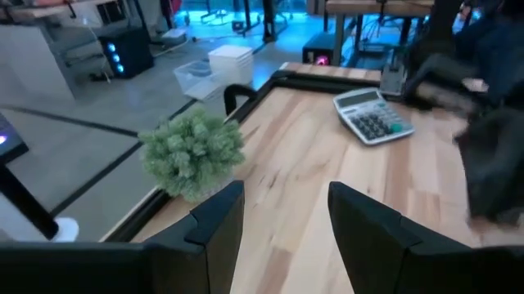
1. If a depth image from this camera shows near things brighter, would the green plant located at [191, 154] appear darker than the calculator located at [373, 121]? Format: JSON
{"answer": "no"}
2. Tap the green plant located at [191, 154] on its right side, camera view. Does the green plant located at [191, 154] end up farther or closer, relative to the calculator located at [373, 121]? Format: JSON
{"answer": "farther"}
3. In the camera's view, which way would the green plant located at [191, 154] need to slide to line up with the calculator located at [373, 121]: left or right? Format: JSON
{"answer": "right"}
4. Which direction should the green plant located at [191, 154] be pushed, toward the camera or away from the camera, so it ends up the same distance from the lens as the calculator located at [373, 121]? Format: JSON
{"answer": "away from the camera"}
